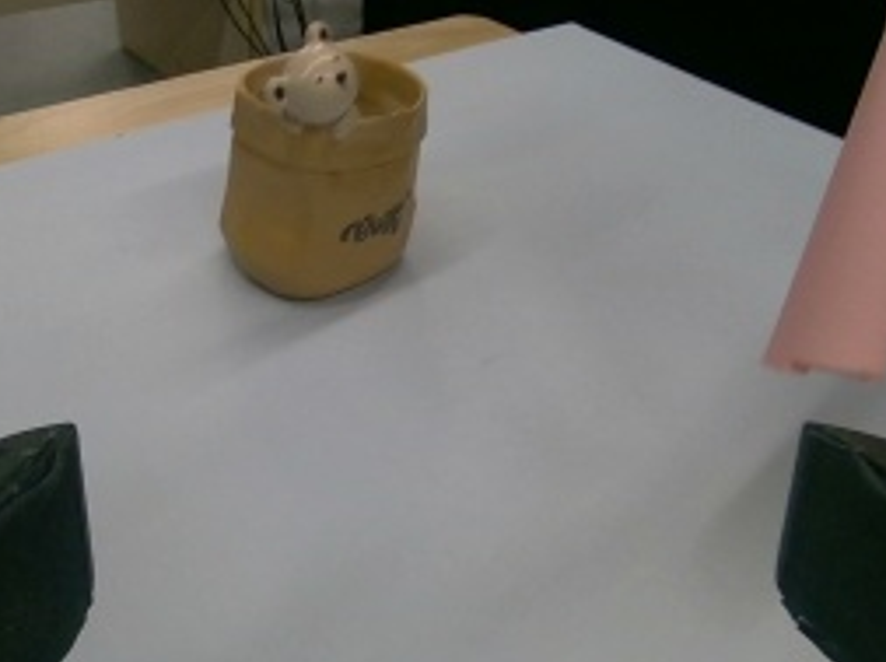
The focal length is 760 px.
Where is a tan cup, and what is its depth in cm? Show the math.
Location: (320, 190)
Endpoints: (234, 165), (415, 185)
Size in pixels = √((415 − 234)² + (185 − 165)²) = 182 px
Real size ≈ 7.4 cm
Depth = focal length × real size ÷ size in pixels = 760 × 7.4 ÷ 182 = 30.9 cm
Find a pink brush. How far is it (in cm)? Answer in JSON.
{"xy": [842, 309], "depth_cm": 20.0}
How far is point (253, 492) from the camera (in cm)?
25.2
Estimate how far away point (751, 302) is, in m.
0.36
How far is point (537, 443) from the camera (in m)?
0.28
